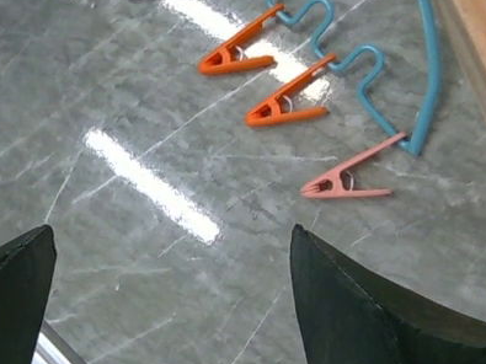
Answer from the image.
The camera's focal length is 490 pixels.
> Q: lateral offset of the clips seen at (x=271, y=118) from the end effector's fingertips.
right by 6.5 cm
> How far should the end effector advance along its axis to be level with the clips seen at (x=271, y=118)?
about 17.7 cm
